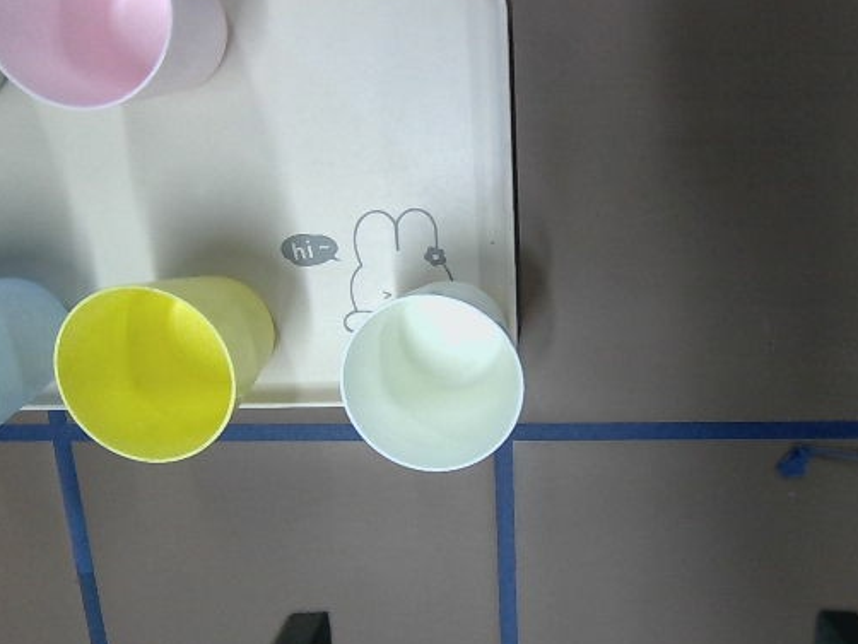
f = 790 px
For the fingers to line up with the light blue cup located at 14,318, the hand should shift 24.5 cm to the left.
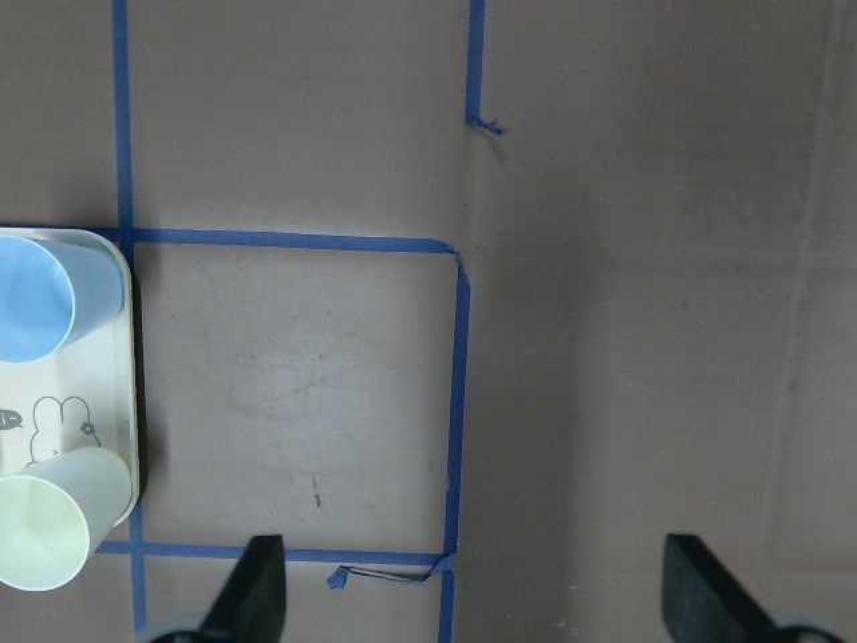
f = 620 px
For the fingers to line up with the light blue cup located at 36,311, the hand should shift 29.3 cm to the left.
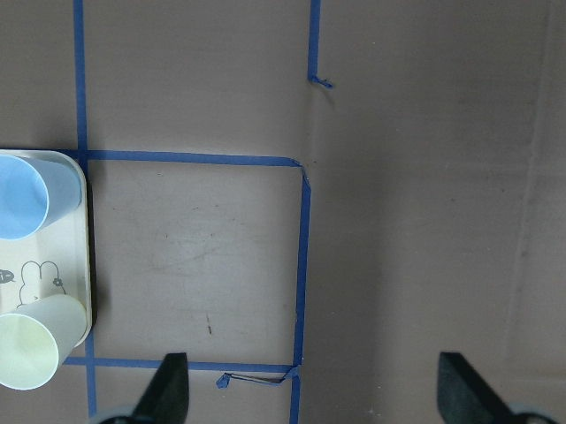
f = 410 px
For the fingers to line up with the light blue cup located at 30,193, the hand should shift 28.8 cm to the left.
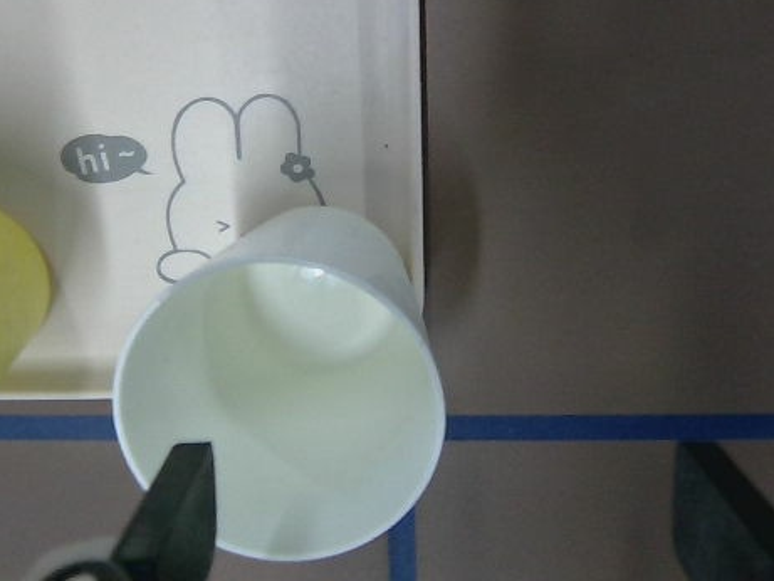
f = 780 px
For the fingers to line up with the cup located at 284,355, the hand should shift 4.5 cm to the left.
